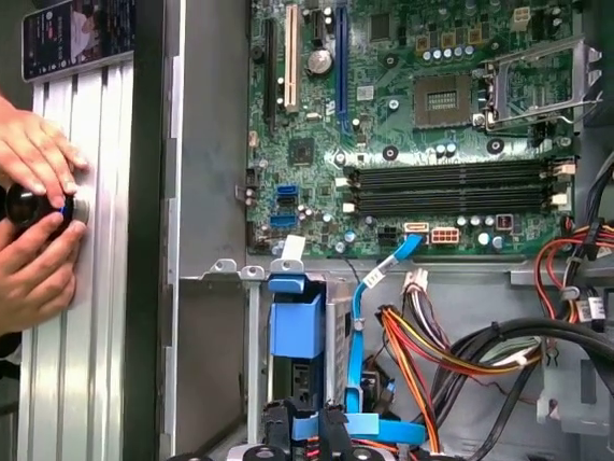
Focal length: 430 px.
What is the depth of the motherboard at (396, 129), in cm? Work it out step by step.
Physical size ≈ 24.8 cm
Edge pixels: (250, 129), (573, 129)
Apparent size = 573 - 250 = 323 px
Depth = focal length × physical size / apparent size = 430 × 24.8 / 323 = 33.0 cm
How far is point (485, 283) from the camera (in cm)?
32.3
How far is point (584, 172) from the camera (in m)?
0.302
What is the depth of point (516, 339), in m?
0.287
